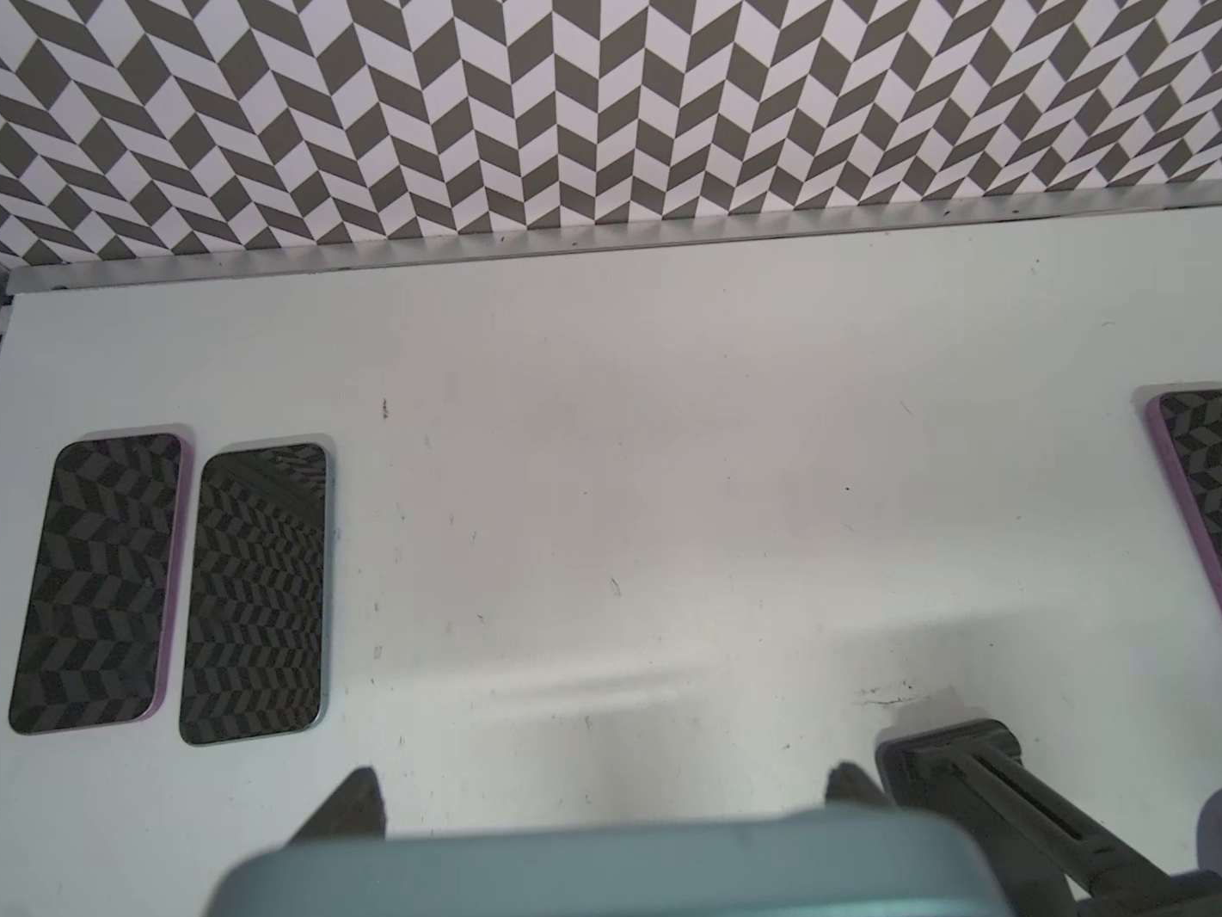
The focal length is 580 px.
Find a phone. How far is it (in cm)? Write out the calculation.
Location: (96, 611)
Endpoints: (33, 575), (169, 592)
Span in pixels = √((169 - 33)² + (592 - 575)²) = 137 px
True span ≈ 7.6 cm
Distance from the camera = focal length · true span / span in pixels = 580 · 7.6 / 137 = 32.2 cm
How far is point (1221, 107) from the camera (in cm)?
38.7
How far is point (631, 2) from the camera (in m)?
0.303
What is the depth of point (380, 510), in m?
0.339
